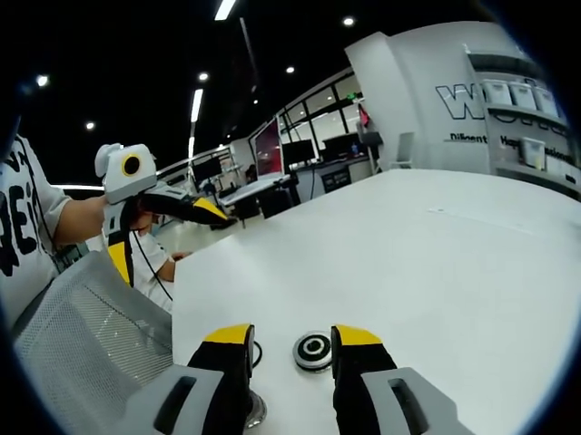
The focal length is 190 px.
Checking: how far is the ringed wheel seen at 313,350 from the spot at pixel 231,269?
27.8 cm
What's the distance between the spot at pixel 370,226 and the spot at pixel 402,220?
7.6 cm
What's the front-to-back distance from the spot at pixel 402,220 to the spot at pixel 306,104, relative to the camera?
354.6 cm
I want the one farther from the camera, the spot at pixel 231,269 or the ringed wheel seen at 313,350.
the spot at pixel 231,269
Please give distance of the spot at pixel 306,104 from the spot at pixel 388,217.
466.5 cm
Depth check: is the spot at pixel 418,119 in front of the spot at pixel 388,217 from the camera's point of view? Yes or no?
no
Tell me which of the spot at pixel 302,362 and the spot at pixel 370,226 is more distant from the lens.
the spot at pixel 370,226
